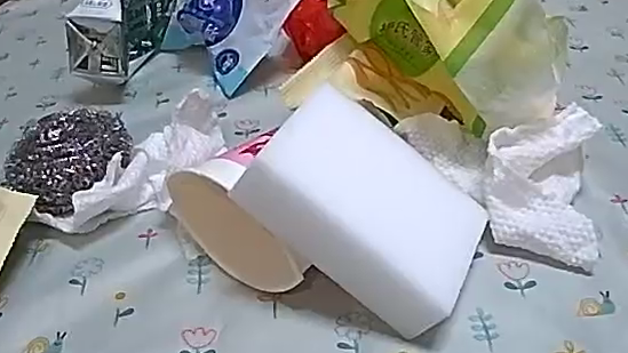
Operator: Suppose the picture is spun 180°: on which side of the paper cup at <232, 237> does the white sponge block at <334, 185> land, right or left?
Options: left | right
Robot: left
Operator: Which direction, right or left, would the paper cup at <232, 237> need to go to end up on the other side of the white sponge block at <334, 185> as seen by the camera?
Options: left | right
Robot: right
